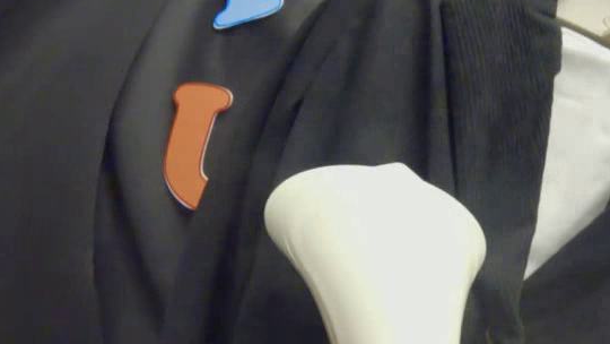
* **the white garment steamer at pixel (383, 308) depth value:** 4 in
* **Euclidean distance the black jacket at pixel (372, 82) to the ribbed black lapel at pixel (502, 115):** 3 in
* **the white garment steamer at pixel (383, 308) distance from pixel (98, 169):** 34 in
* **deeper of pixel (243, 100) and the ribbed black lapel at pixel (502, 115):** pixel (243, 100)
* **pixel (98, 169) vs pixel (488, 89) farther:** pixel (98, 169)
* **distance from camera to the black jacket at pixel (372, 82):** 8 in
